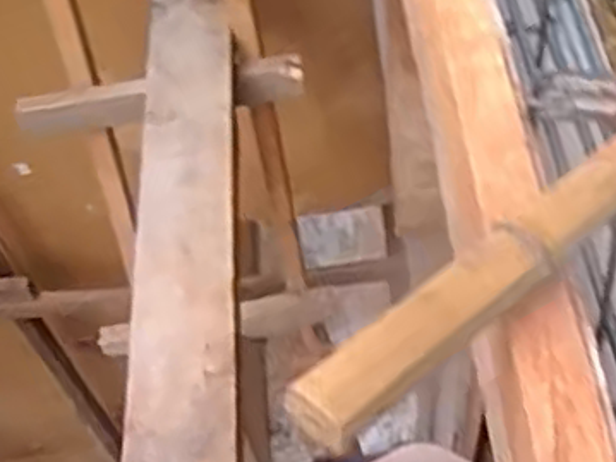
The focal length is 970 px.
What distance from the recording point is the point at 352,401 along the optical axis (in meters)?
0.333

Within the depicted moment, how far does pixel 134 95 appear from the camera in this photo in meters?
1.471

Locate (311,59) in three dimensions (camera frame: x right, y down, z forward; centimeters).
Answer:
(0.8, -36.8, 207.4)

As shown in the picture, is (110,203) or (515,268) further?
(110,203)

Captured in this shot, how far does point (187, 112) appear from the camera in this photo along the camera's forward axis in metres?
1.308

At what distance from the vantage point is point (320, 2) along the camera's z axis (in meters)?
1.907

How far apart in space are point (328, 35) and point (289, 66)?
58.9 cm

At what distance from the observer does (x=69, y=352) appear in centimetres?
246.1

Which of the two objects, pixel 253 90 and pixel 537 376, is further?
pixel 253 90

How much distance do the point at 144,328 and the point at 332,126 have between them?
1.172 m

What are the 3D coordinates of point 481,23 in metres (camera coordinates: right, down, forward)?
(0.090, -0.108, 0.498)

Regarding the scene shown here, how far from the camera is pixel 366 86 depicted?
2127 mm

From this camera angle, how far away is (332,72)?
2.093 metres

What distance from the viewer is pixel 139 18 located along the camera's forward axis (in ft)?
5.638

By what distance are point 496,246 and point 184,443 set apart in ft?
2.241

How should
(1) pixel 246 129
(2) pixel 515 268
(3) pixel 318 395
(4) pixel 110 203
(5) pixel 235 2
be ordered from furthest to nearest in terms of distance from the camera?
(4) pixel 110 203, (1) pixel 246 129, (5) pixel 235 2, (2) pixel 515 268, (3) pixel 318 395

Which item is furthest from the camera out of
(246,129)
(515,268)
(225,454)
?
(246,129)

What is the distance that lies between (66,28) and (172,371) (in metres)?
0.862

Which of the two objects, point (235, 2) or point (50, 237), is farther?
point (50, 237)

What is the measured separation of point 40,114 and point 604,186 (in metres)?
1.172

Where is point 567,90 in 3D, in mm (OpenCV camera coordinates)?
(129, -70, 474)

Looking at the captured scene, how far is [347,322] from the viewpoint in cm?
187.6

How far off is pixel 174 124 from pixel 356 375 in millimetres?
997
